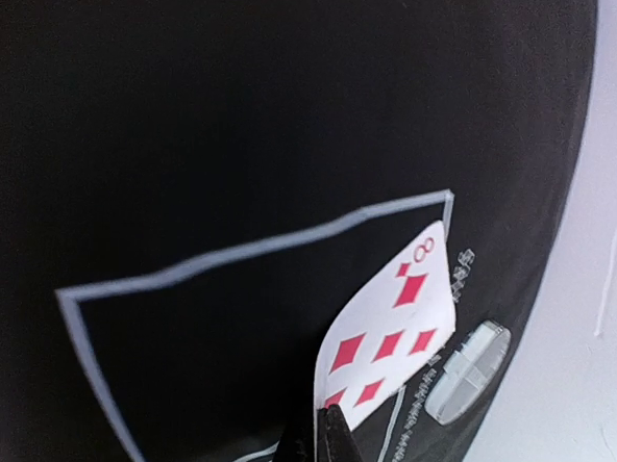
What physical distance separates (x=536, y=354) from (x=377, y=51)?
0.285m

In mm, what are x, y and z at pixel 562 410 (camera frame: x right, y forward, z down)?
(217, 223, 153)

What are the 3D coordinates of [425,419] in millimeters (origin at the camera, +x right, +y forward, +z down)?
(61, 161, 99)

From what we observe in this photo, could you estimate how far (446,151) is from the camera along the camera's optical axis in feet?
0.287

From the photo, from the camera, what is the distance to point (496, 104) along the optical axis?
9.7cm

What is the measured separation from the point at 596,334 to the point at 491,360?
0.422 feet

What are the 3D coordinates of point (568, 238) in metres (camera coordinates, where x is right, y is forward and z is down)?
(0.190, 0.212, 0.005)

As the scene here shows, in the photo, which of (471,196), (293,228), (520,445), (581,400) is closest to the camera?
(293,228)

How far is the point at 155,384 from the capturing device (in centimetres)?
6.0

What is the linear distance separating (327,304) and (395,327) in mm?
30

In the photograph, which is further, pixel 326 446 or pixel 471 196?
pixel 471 196

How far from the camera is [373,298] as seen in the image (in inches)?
3.47

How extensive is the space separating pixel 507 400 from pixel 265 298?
12.08 inches

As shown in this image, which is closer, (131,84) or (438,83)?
(131,84)

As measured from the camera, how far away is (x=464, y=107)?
0.086m

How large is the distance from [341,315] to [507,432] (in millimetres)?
312

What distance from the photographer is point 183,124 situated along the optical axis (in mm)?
49

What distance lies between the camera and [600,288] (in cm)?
19.6

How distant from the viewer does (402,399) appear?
131 millimetres

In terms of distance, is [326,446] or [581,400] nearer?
[326,446]

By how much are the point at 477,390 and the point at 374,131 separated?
171mm

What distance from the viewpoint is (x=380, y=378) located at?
0.105 m

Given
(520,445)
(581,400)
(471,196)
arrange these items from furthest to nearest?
(520,445)
(581,400)
(471,196)
